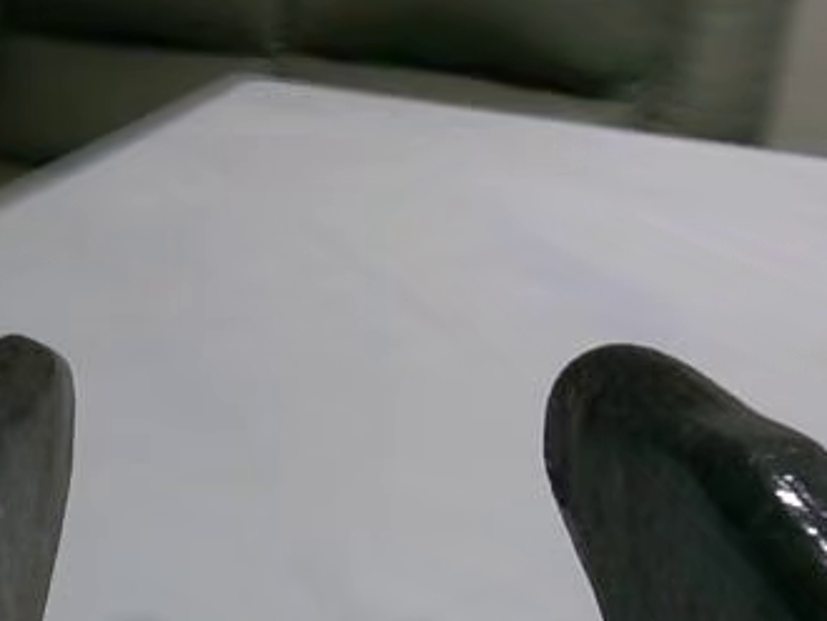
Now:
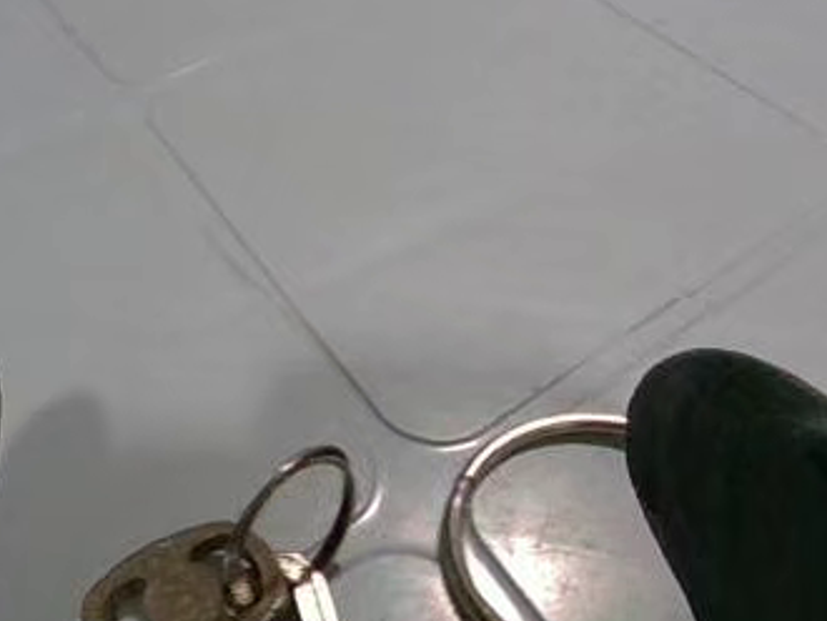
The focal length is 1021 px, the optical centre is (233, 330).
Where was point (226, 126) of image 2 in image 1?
[301, 477]
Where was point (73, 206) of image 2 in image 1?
[198, 513]
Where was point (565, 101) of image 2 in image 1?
[528, 501]
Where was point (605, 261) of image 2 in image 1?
[546, 608]
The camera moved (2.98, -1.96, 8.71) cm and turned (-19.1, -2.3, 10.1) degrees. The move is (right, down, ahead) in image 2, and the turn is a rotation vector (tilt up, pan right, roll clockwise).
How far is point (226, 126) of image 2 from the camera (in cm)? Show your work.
In image 1: (301, 477)
Lens distortion: small
With the camera's turn undone = (301, 477) rotated by (19.1, 2.3, -10.1) degrees = (338, 117)
Disparity in x = 338 - 226 = 112 px
Pixels from centre = 338 - 233 = 105 px
Depth = (focal length · move right - pixels from centre · move ahead) / disparity = (1021 · 2.98 - 105 · 8.71) / 112 = (3042.58 - 914.55) / 112 = 2128.03 / 112 = 19.0 cm
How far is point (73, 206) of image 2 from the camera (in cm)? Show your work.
In image 1: (198, 513)
Lens distortion: small
With the camera's turn undone = (198, 513) rotated by (19.1, 2.3, -10.1) degrees = (242, 171)
Disparity in x = 242 - 73 = 169 px
Pixels from centre = 242 - 233 = 9 px
Depth = (focal length · move right - pixels from centre · move ahead) / disparity = (1021 · 2.98 - 9 · 8.71) / 169 = (3042.58 - 78.39) / 169 = 2964.19 / 169 = 17.5 cm
